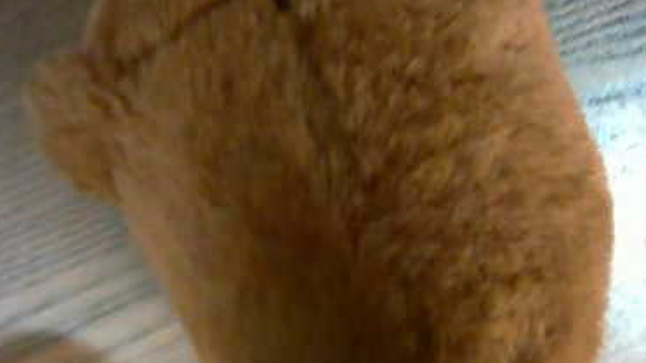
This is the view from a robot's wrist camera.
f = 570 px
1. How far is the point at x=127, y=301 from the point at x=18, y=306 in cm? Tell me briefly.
2.7 centimeters or so.
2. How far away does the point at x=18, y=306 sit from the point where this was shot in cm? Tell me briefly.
15.4 centimeters or so.
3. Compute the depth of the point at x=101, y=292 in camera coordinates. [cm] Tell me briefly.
Estimated at 15.3 centimeters.
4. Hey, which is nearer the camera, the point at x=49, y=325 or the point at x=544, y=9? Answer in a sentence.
That's the point at x=544, y=9.
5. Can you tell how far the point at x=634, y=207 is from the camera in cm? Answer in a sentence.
I'd say 14.6 centimeters.
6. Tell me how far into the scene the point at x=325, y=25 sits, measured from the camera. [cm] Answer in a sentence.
That's 9.5 centimeters.
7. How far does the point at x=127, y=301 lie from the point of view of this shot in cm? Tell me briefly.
Depth: 15.4 centimeters.
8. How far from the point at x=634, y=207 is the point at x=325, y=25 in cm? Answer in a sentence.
I get 10.5 centimeters.
